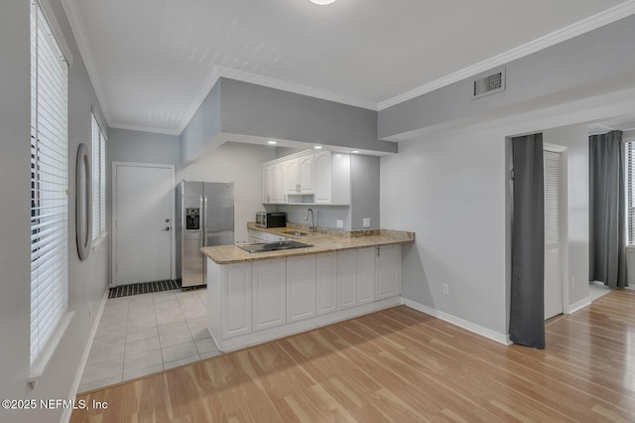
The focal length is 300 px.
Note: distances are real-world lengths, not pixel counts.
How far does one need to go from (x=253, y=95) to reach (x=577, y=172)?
4337 mm

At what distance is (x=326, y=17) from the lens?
2.12 metres

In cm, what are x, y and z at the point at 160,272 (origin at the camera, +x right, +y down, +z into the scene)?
(-288, 112, 553)

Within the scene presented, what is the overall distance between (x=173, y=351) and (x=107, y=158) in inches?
139

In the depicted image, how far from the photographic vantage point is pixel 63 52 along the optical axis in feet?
6.27

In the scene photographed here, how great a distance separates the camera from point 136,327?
3.54m

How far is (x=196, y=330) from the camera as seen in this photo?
345 cm

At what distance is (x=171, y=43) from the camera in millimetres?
2471

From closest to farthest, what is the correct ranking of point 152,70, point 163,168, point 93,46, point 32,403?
point 32,403
point 93,46
point 152,70
point 163,168

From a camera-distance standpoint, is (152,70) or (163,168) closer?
(152,70)

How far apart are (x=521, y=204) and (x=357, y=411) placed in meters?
2.55

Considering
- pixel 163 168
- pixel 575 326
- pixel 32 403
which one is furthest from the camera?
pixel 163 168

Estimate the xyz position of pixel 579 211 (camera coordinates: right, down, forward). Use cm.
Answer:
(359, 1, 413)

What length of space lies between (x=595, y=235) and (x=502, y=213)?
11.6 ft

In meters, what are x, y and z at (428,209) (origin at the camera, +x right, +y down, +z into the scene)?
(1.44, -0.03, 3.93)

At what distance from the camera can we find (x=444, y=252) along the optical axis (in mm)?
3752

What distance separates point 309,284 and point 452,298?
1761 mm

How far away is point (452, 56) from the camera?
106 inches

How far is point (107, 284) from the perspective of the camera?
16.2 ft

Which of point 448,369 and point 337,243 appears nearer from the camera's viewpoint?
point 448,369

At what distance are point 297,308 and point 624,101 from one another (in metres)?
3.42

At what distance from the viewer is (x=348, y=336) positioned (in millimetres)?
3340

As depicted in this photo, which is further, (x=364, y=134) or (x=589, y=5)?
(x=364, y=134)
